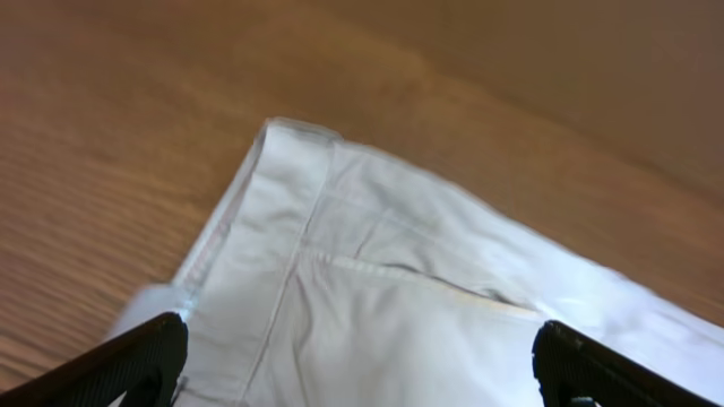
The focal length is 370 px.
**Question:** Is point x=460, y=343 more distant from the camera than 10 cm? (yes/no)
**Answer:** yes

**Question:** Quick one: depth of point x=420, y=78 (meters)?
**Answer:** Roughly 0.377 m from the viewpoint.

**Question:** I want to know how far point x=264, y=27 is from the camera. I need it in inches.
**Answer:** Approximately 14.2 in.

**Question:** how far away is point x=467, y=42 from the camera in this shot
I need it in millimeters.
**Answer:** About 390 mm.

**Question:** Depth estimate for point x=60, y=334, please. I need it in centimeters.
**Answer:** Around 21.2 cm.

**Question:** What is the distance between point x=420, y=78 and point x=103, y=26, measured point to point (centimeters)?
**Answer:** Best guess: 29.3 cm.

